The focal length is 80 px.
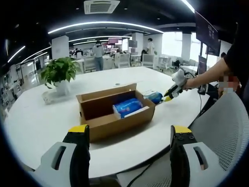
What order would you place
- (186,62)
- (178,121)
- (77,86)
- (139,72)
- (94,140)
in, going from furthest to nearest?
1. (186,62)
2. (139,72)
3. (77,86)
4. (178,121)
5. (94,140)

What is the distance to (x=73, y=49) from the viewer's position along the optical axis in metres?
5.12

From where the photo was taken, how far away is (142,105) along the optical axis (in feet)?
1.31

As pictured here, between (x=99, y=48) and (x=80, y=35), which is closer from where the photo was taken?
(x=99, y=48)

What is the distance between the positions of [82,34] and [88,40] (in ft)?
2.69

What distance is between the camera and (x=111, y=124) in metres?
0.26

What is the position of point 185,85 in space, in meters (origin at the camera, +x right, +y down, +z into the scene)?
(0.314, -0.041, 0.352)

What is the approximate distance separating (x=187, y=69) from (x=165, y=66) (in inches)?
73.81

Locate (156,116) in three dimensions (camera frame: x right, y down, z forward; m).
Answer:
(0.156, 0.116, 0.383)

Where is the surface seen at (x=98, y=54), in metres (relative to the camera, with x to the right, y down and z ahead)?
(-0.931, -1.374, 2.650)

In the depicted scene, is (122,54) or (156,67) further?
(156,67)

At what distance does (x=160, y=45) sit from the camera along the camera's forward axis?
5.26 metres

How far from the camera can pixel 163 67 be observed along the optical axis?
3553 millimetres

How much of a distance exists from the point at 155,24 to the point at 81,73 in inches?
209.50

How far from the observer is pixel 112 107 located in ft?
1.36

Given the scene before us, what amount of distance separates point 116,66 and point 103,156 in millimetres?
3124

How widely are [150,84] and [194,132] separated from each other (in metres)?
0.54

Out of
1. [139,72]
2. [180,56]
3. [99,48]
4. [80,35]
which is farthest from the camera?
[80,35]

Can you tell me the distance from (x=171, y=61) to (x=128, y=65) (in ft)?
9.32

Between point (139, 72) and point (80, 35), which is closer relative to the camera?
point (139, 72)

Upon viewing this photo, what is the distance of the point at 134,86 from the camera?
476 mm

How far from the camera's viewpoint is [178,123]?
33.1cm

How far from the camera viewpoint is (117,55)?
2863 millimetres
